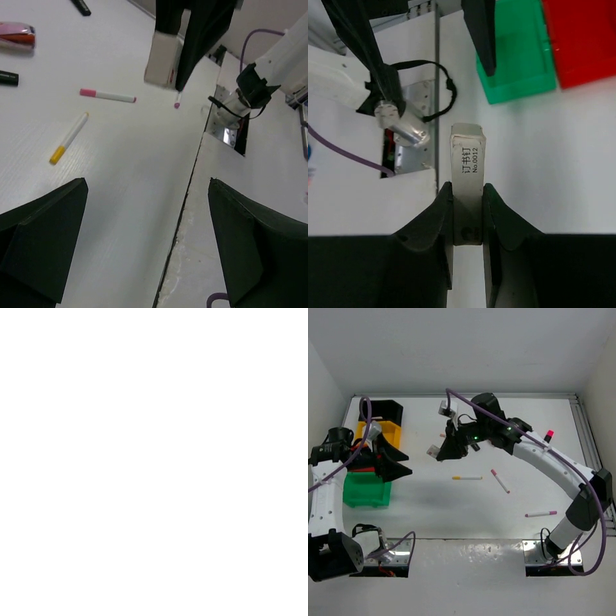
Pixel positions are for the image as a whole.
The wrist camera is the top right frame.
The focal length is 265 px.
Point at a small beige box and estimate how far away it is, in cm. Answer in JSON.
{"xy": [467, 150], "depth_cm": 11.4}
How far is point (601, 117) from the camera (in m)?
0.42
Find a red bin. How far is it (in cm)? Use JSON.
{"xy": [596, 36], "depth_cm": 46.6}
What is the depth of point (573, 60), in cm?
46.8
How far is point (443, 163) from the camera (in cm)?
50.0
